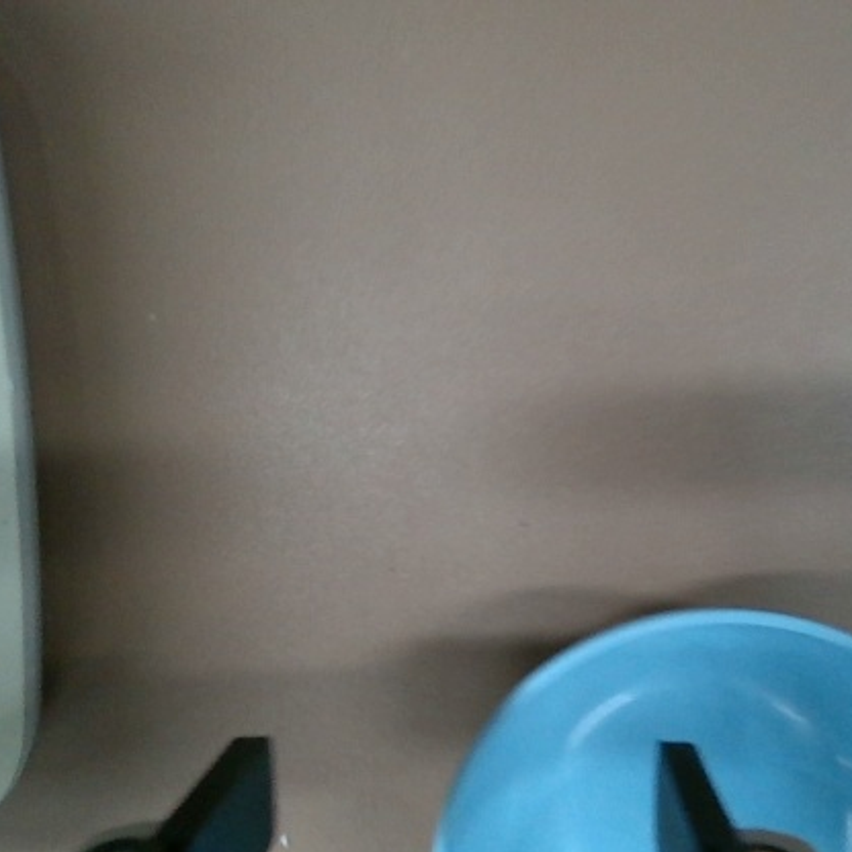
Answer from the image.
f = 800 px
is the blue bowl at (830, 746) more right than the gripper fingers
Yes

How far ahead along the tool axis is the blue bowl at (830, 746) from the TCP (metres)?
About 0.047 m

